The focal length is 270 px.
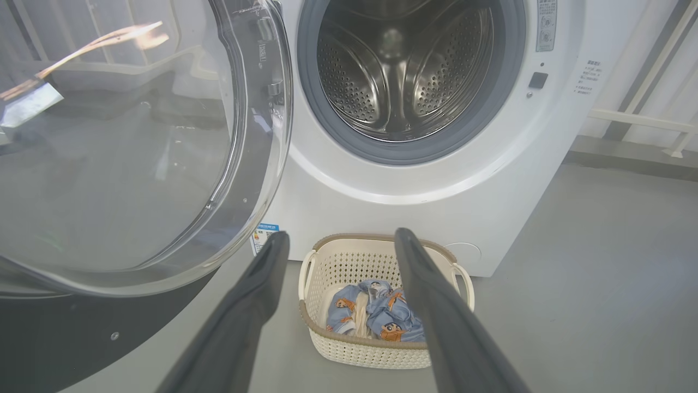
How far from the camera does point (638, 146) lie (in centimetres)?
122.2

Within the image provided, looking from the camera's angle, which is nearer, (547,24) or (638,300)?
(547,24)

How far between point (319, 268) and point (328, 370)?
17.5 cm

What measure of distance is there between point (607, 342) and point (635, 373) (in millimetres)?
63

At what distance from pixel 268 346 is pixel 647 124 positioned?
1.757 meters

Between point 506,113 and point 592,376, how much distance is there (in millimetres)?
509

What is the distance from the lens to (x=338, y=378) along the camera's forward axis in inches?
18.43

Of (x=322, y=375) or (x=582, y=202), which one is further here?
(x=582, y=202)

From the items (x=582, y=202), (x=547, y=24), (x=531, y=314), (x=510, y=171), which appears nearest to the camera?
(x=547, y=24)

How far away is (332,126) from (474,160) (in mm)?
251

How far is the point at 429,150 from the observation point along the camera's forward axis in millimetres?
467

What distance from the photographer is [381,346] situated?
388 mm

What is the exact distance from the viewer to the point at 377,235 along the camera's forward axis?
0.568m

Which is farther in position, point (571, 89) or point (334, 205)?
point (334, 205)

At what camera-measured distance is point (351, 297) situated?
1.753 feet

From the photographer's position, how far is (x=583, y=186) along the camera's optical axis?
1027 mm

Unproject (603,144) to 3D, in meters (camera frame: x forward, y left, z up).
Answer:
(1.210, -1.176, 0.219)

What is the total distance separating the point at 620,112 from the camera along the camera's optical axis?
115.2 centimetres

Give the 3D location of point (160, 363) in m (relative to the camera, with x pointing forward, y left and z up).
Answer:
(0.468, 0.330, -0.300)

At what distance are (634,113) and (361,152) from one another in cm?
145.1

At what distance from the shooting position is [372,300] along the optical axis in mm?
521

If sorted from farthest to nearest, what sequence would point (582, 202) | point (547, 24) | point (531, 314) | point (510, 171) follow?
point (582, 202) > point (531, 314) > point (510, 171) > point (547, 24)

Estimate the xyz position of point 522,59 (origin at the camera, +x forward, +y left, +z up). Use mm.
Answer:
(371, -243, 185)
